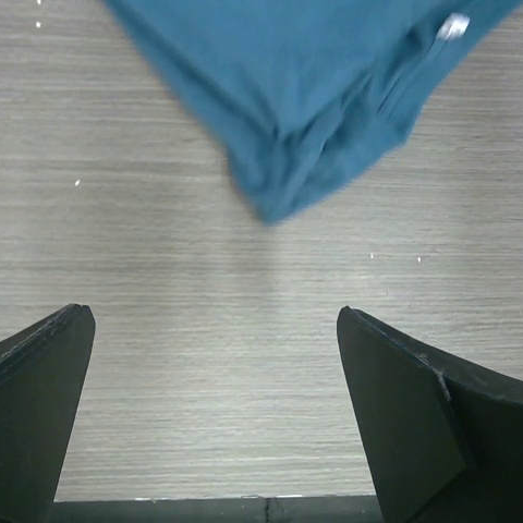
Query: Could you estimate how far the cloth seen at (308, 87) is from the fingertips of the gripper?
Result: 18.8 cm
